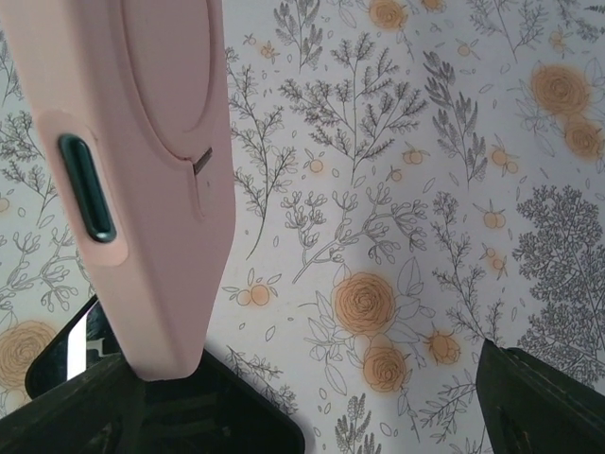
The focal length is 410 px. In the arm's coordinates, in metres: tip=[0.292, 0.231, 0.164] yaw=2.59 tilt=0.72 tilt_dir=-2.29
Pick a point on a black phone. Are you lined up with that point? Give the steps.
Black phone: pixel (208, 413)
Where the gripper would land if lowered vertically: (287, 354)
Gap right in the picture ≈ -0.044 m
Gap up in the picture ≈ -0.032 m
Picture right, in the arm's axes = (cos(yaw), sin(yaw)) = (cos(2.59), sin(2.59)) = (-0.852, 0.524)
Picture up, in the arm's axes = (-sin(yaw), cos(yaw)) = (-0.524, -0.852)
Move = gap right × picture right + gap up × picture up = -0.044 × (-0.852, 0.524) + (-0.032) × (-0.524, -0.852) = (0.054, 0.004) m
Goal = tip + move = (0.292, 0.231) + (0.054, 0.004) = (0.346, 0.235) m
Distance to move = √(0.054² + 0.004²) = 0.054 m
Lined up (within 0.02 m)? 0.054 ≥ 0.02, so no
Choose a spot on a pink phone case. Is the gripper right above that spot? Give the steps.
Pink phone case: pixel (119, 59)
Where the gripper would land if lowered vertically: (287, 354)
Gap right in the picture ≈ -0.036 m
Gap up in the picture ≈ 0.049 m
Picture right, in the arm's axes = (cos(yaw), sin(yaw)) = (cos(2.59), sin(2.59)) = (-0.852, 0.524)
Picture up, in the arm's axes = (-sin(yaw), cos(yaw)) = (-0.524, -0.852)
Move = gap right × picture right + gap up × picture up = -0.036 × (-0.852, 0.524) + 0.049 × (-0.524, -0.852) = (0.005, -0.061) m
Goal = tip + move = (0.292, 0.231) + (0.005, -0.061) = (0.297, 0.170) m
Distance to move = √(0.005² + (-0.061)²) = 0.061 m
Lined up (within 0.02 m)? 0.061 ≥ 0.02, so no
